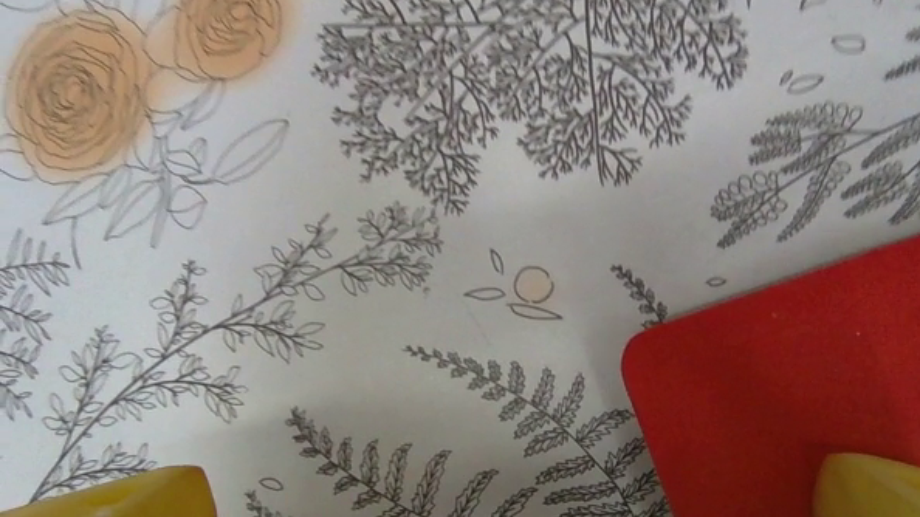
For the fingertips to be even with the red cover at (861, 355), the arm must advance 0.6 inches.
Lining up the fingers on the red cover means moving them 2.3 inches to the right and 0.6 inches up.
